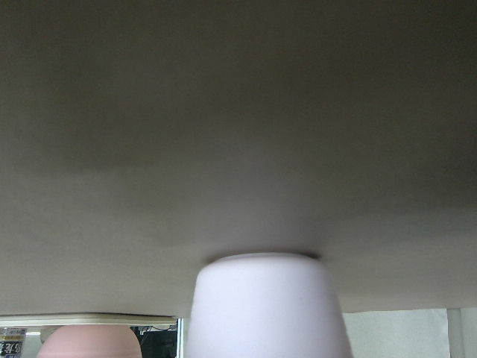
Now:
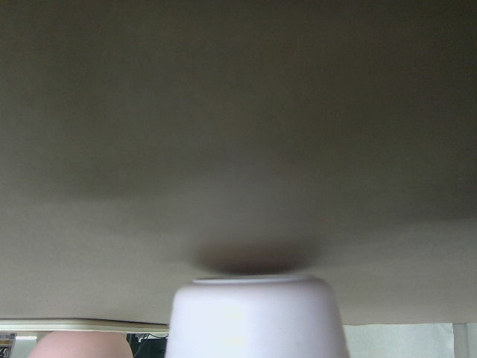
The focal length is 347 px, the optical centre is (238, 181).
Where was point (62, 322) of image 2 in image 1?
[74, 316]
